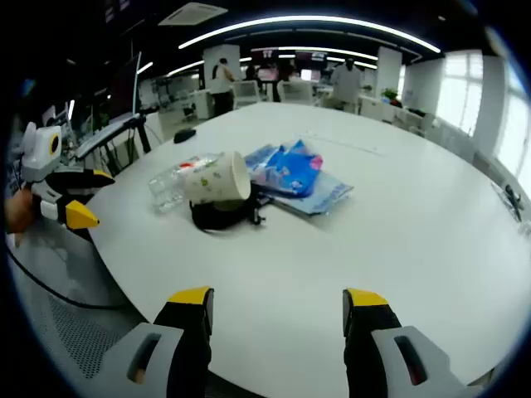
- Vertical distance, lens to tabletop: 7 inches
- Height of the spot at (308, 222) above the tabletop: 0 inches
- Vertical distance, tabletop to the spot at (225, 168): 3 inches
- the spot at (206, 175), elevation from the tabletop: 3 inches
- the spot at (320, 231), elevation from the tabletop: 0 inches
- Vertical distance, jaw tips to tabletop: 2 inches
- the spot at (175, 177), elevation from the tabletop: 2 inches
